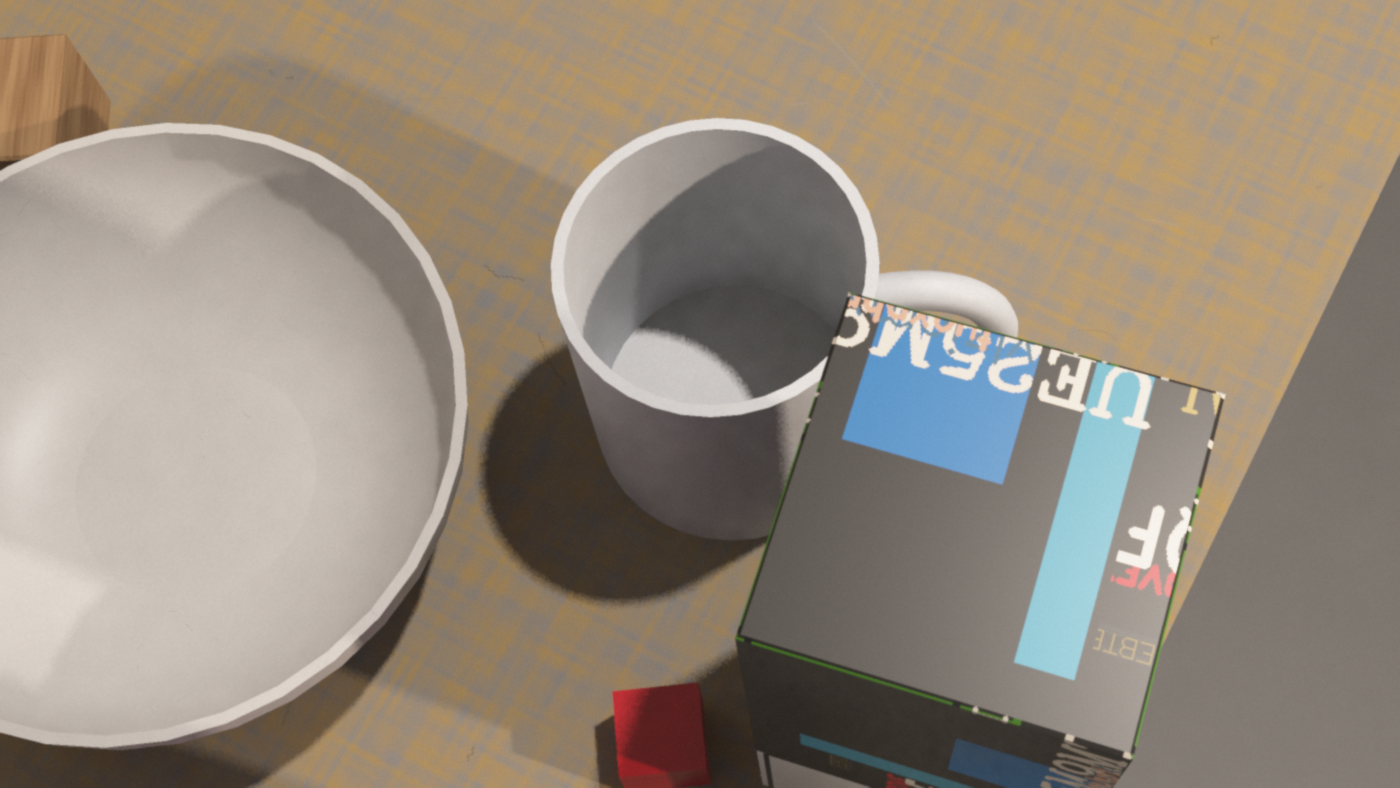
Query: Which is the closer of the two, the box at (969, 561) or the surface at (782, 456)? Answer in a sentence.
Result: In the comparison between the box at (969, 561) and the surface at (782, 456), the closer to the camera is the box at (969, 561).
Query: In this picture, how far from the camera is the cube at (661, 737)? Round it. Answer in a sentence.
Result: The cube at (661, 737) lies at roughly 20 inches from the camera.
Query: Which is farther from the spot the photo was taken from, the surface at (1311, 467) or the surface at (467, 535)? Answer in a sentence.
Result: Between the surface at (467, 535) and the surface at (1311, 467), the one that lies farther from the camera is the surface at (1311, 467).
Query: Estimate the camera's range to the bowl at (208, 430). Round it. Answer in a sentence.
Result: Measured from the camera, the bowl at (208, 430) is 23 inches away.
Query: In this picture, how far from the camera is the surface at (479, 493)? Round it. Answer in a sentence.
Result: The surface at (479, 493) sits 22 inches from the camera.
